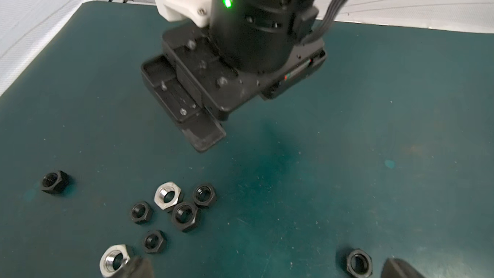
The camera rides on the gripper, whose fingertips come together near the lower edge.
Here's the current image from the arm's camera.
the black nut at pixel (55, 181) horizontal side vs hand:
Left
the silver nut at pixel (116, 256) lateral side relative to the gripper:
Left
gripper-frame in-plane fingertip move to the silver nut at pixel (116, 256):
Left: 13.2 cm / down: 9.9 cm
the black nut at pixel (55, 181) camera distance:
25.3 cm
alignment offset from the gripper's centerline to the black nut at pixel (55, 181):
Left: 21.8 cm / down: 6.7 cm
